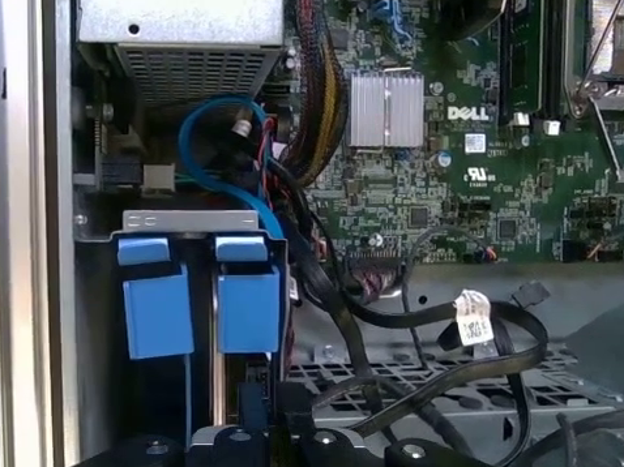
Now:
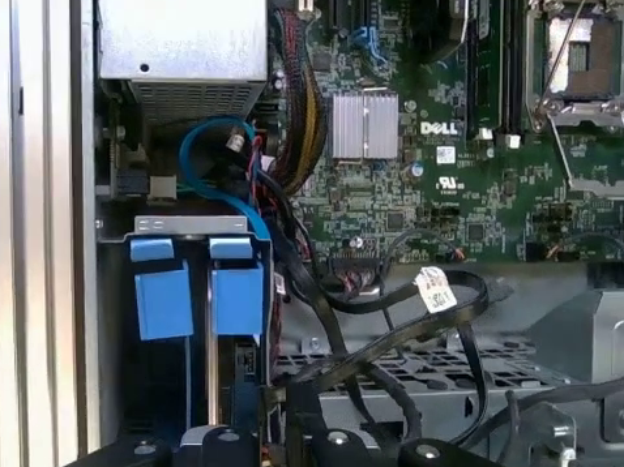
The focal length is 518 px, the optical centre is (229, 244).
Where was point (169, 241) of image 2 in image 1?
[164, 241]
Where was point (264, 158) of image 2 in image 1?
[275, 145]
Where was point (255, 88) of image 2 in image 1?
[268, 56]
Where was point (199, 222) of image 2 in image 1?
[200, 218]
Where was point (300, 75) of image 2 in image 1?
[318, 47]
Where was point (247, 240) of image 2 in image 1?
[260, 240]
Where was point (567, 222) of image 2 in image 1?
[610, 218]
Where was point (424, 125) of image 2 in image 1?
[452, 110]
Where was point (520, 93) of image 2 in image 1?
[558, 74]
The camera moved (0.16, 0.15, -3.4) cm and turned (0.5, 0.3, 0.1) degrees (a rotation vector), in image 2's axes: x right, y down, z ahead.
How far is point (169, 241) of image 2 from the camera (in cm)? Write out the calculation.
Match in image 1: (164, 241)
Lens distortion: small
Corrected for the turn = (164, 241) rotated by (-0.5, -0.3, -0.1) degrees = (161, 246)
Disparity in x = 161 - 169 = -8 px, too small to triangulate
Depth ≈ 20.0 cm
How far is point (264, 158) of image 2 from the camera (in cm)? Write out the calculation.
Match in image 1: (275, 145)
Lens distortion: small
Corrected for the turn = (275, 145) rotated by (-0.5, -0.3, -0.1) degrees = (272, 150)
Disparity in x = 272 - 264 = 8 px, too small to triangulate
Depth ≈ 29.4 cm
